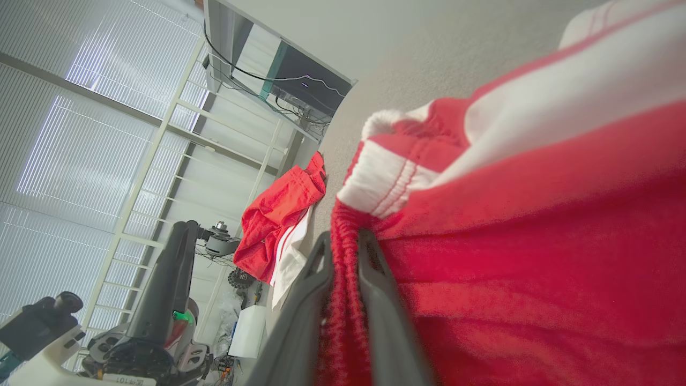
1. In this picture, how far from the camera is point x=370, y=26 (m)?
0.659
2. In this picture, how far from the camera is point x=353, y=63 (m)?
0.820
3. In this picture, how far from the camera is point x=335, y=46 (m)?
0.776
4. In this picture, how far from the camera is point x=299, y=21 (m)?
0.723
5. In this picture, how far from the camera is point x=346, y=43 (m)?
0.747
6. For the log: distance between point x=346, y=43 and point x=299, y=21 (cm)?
14.0
